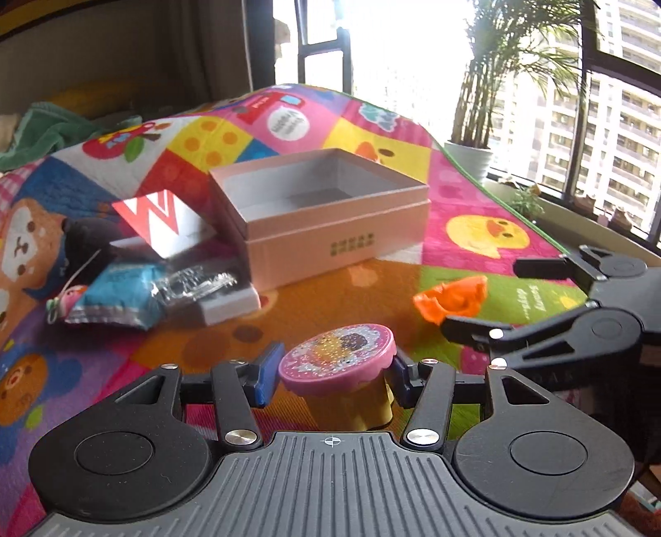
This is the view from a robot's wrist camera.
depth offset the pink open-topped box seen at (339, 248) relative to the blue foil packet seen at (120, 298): 8.8 cm
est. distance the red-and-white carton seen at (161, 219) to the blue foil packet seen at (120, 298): 9.1 cm
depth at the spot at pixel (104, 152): 33.6 cm
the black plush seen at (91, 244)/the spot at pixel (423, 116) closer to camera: the black plush seen at (91, 244)
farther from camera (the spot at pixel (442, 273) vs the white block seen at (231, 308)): the spot at pixel (442, 273)
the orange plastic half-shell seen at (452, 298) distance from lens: 22.0 cm
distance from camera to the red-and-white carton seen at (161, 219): 25.2 cm
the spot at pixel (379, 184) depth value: 38.1 cm
